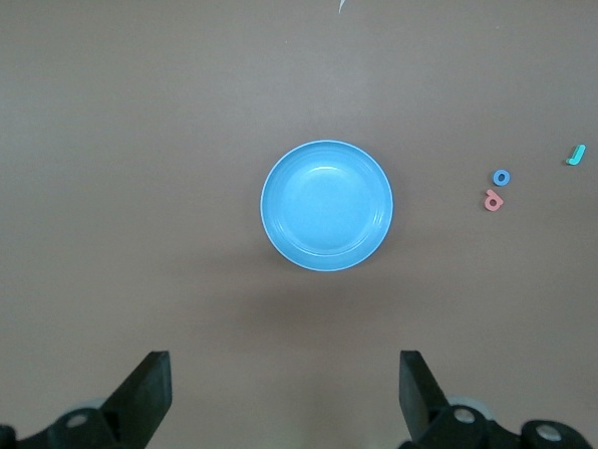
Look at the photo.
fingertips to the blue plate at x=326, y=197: 0.442 m
